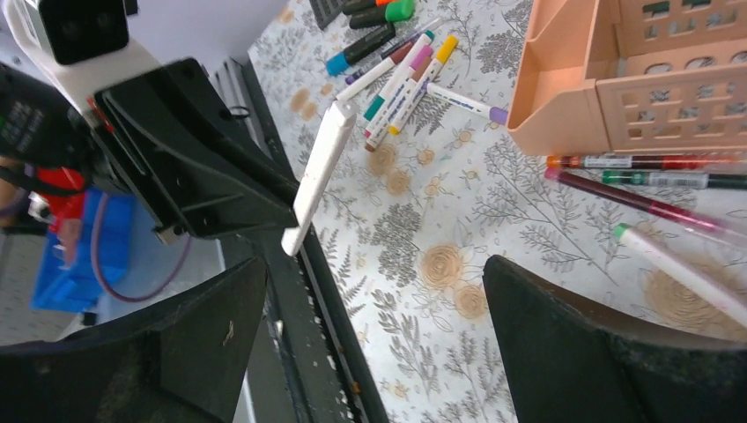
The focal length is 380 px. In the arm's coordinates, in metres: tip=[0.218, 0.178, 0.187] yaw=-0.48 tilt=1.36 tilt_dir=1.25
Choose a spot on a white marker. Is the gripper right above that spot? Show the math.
White marker: pixel (688, 275)
Where the gripper would land: (521, 323)
Error right in the picture ≈ 0.105 m
Error up in the picture ≈ 0.016 m
Picture right, in the arm's axes = (cos(yaw), sin(yaw)) = (cos(-0.48), sin(-0.48)) = (0.887, -0.462)
Picture up, in the arm's axes = (-sin(yaw), cos(yaw)) = (0.462, 0.887)
Move = error right × picture right + error up × picture up = 0.105 × (0.887, -0.462) + 0.016 × (0.462, 0.887) = (0.101, -0.034) m
Target = tip + move = (0.218, 0.178) + (0.101, -0.034) = (0.319, 0.144) m
Length of the move = √(0.101² + (-0.034)²) = 0.107 m
Lined up (within 0.02 m)? 0.107 ≥ 0.02, so no
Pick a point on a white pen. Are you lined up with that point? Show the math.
White pen: pixel (397, 122)
Where the gripper would land: (521, 323)
Error right in the picture ≈ -0.094 m
Error up in the picture ≈ 0.220 m
Picture right, in the arm's axes = (cos(yaw), sin(yaw)) = (cos(-0.48), sin(-0.48)) = (0.887, -0.462)
Picture up, in the arm's axes = (-sin(yaw), cos(yaw)) = (0.462, 0.887)
Move = error right × picture right + error up × picture up = -0.094 × (0.887, -0.462) + 0.220 × (0.462, 0.887) = (0.018, 0.239) m
Target = tip + move = (0.218, 0.178) + (0.018, 0.239) = (0.236, 0.417) m
Length of the move = √(0.018² + 0.239²) = 0.240 m
Lined up (within 0.02 m)? 0.240 ≥ 0.02, so no
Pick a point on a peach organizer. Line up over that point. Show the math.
Peach organizer: pixel (631, 83)
Where the gripper would land: (521, 323)
Error right in the picture ≈ 0.104 m
Error up in the picture ≈ 0.107 m
Picture right, in the arm's axes = (cos(yaw), sin(yaw)) = (cos(-0.48), sin(-0.48)) = (0.887, -0.462)
Picture up, in the arm's axes = (-sin(yaw), cos(yaw)) = (0.462, 0.887)
Move = error right × picture right + error up × picture up = 0.104 × (0.887, -0.462) + 0.107 × (0.462, 0.887) = (0.142, 0.047) m
Target = tip + move = (0.218, 0.178) + (0.142, 0.047) = (0.360, 0.225) m
Length of the move = √(0.142² + 0.047²) = 0.150 m
Lined up already (within 0.02 m)? 0.150 ≥ 0.02, so no
